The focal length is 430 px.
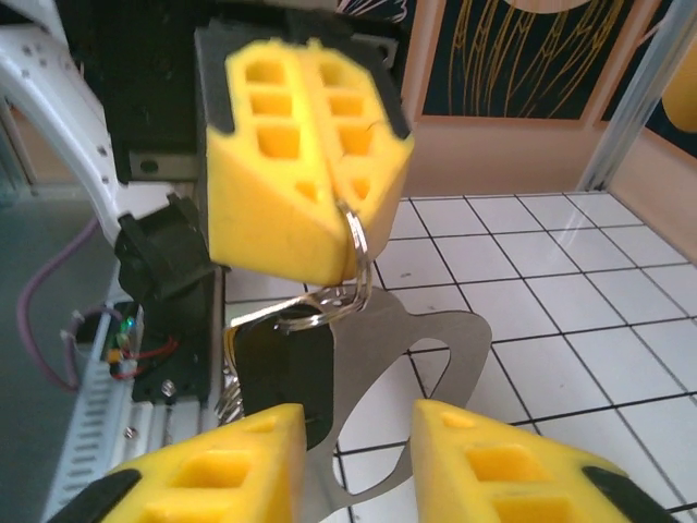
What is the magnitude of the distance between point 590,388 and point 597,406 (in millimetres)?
23

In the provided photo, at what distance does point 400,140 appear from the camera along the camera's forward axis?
106 mm

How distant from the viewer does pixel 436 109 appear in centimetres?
71.2

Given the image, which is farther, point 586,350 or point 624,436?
point 586,350

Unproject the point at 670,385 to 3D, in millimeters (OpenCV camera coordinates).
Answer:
(365, 135, 483)

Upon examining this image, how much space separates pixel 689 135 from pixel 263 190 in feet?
2.83

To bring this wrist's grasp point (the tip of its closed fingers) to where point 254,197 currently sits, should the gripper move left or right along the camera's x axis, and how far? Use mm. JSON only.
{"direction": "left", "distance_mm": 22}

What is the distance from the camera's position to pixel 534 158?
81.6 centimetres

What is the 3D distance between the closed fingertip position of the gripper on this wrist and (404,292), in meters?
0.47

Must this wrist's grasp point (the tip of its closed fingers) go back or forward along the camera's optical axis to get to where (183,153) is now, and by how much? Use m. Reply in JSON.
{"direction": "forward", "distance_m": 0.056}

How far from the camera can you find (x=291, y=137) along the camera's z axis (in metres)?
0.10

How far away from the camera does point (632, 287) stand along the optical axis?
1.993ft

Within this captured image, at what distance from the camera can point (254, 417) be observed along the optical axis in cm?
8.2

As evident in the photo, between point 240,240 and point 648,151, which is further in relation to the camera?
point 648,151

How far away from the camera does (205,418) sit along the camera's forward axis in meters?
0.40

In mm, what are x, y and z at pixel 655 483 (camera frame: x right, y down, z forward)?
(285, 202, 396)

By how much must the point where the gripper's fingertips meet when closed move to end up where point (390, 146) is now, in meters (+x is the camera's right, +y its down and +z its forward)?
(0.008, -0.063, 0.011)

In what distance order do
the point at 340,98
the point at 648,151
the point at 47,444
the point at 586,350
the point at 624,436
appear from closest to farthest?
the point at 340,98 → the point at 47,444 → the point at 624,436 → the point at 586,350 → the point at 648,151

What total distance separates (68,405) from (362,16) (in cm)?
42.3

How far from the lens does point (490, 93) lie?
2.337ft

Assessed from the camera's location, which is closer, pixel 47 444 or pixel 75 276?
pixel 47 444

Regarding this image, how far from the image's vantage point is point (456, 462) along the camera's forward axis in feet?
0.21

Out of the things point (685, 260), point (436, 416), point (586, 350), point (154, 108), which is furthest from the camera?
point (685, 260)

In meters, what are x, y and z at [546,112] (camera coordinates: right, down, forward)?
(0.352, -0.272, 0.758)

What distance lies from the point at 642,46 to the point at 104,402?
3.034 ft

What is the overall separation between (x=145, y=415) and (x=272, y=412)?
1.221 feet

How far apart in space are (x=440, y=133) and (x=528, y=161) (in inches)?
7.96
